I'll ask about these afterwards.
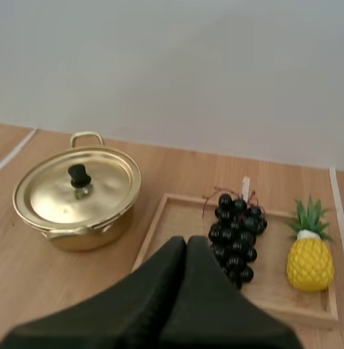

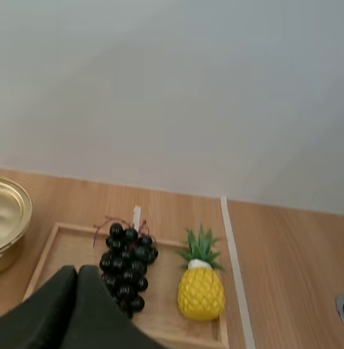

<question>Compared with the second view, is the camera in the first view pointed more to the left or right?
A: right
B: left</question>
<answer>B</answer>
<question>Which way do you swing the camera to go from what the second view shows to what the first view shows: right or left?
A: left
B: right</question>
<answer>A</answer>
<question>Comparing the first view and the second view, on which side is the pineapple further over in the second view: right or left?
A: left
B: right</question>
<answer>A</answer>
